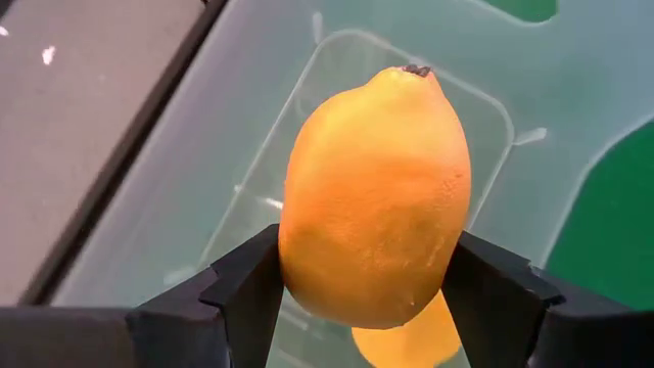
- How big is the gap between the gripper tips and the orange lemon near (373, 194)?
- Looks like 3.8 centimeters.
